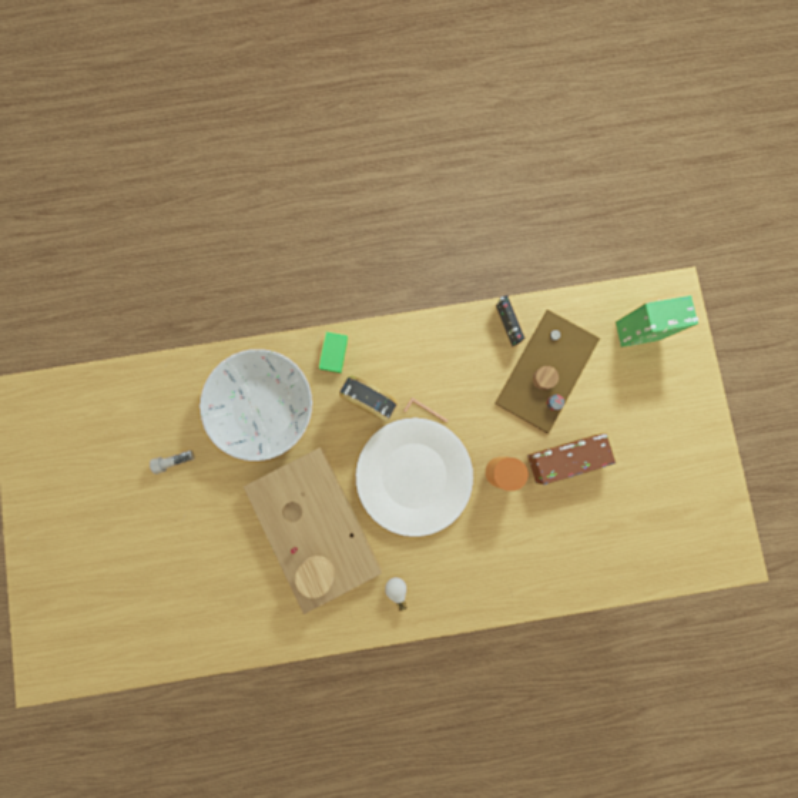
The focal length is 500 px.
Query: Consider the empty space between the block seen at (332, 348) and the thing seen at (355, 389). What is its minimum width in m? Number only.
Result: 0.022
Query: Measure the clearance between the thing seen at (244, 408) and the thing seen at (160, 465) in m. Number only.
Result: 0.053
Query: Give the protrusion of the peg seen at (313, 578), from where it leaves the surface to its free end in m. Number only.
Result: 0.029
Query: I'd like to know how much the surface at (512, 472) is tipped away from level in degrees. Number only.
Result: 0
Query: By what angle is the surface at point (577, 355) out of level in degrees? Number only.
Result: 0
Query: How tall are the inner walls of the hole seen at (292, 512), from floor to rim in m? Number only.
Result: 0.010
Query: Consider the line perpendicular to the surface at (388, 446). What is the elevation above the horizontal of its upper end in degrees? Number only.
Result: 69
